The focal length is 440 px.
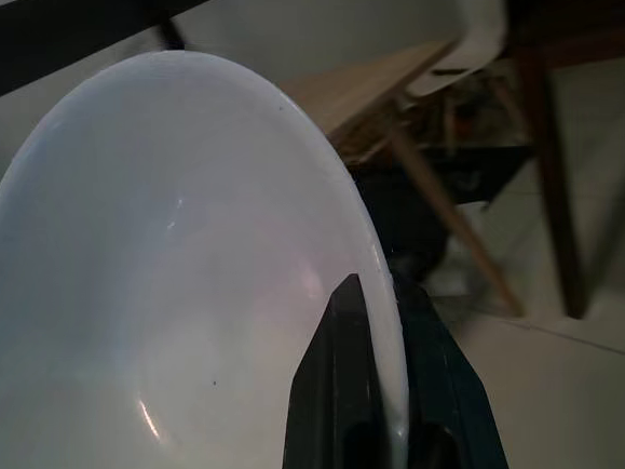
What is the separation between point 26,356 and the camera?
13.5 cm

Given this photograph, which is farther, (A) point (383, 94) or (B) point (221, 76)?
(A) point (383, 94)

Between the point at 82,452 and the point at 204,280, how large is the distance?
64mm

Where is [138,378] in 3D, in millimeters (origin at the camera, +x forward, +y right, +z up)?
(143, -56, -46)

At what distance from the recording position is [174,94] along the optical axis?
0.343ft

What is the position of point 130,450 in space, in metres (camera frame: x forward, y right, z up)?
(0.137, -0.056, -0.066)

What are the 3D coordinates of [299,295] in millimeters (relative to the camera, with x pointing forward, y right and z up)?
(115, -3, -16)

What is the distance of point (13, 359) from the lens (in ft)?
0.439

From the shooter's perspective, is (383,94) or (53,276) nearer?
(53,276)

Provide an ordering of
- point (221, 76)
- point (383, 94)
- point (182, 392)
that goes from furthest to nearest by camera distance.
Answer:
point (383, 94) → point (182, 392) → point (221, 76)

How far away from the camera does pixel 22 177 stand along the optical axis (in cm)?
12.3

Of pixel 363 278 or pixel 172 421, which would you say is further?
pixel 172 421

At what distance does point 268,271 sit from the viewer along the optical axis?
4.77 inches

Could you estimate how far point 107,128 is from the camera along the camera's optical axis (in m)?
0.116

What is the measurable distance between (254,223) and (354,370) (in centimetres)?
6.2

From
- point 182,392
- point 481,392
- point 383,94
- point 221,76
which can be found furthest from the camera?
point 383,94

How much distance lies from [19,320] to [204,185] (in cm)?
7.1

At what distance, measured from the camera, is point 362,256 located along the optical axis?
0.236 feet

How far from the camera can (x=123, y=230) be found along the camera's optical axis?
0.137m

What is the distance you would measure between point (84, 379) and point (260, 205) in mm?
82

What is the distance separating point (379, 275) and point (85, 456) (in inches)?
4.66

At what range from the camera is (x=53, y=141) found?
11.8 centimetres
